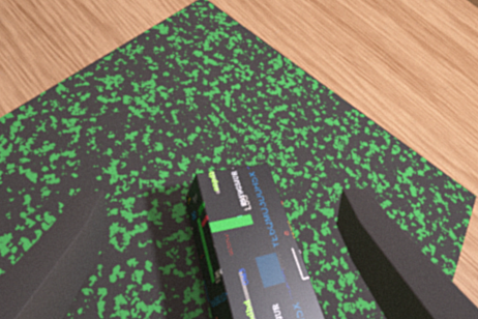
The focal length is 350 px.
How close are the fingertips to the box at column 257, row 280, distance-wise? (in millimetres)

115

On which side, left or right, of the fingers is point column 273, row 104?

right

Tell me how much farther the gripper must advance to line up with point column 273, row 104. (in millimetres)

248

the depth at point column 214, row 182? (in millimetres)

256

